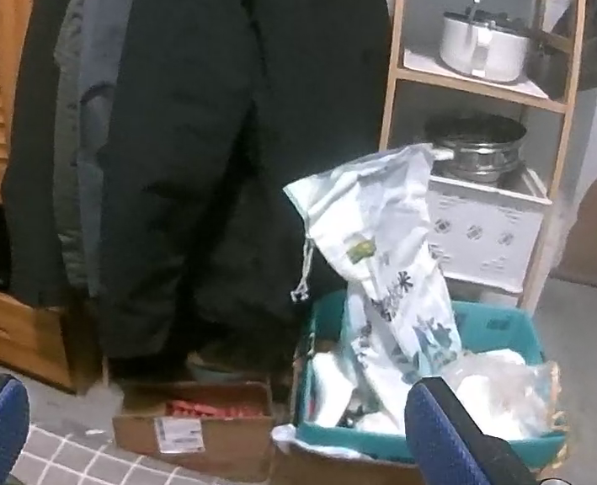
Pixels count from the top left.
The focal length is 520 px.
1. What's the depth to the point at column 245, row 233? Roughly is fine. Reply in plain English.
In camera coordinates, the point at column 245, row 233 has a depth of 72 cm.
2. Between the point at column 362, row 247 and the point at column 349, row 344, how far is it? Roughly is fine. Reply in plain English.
The straight-line distance between the point at column 349, row 344 and the point at column 362, row 247 is 14 cm.
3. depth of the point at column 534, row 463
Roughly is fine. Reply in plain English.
In camera coordinates, the point at column 534, row 463 has a depth of 58 cm.
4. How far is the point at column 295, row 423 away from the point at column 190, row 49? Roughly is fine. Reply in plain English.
Between the point at column 295, row 423 and the point at column 190, row 49, the distance is 47 cm.
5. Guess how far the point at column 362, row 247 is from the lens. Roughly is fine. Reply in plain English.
Seen from the camera, the point at column 362, row 247 lies at a depth of 59 cm.
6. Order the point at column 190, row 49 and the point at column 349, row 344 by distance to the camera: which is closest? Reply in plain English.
When the point at column 190, row 49 and the point at column 349, row 344 are compared by distance to the camera, the closer is the point at column 190, row 49.
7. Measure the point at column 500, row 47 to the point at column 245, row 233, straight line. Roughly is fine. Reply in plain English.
Taking depth into account, the point at column 500, row 47 and the point at column 245, row 233 are 49 cm apart.
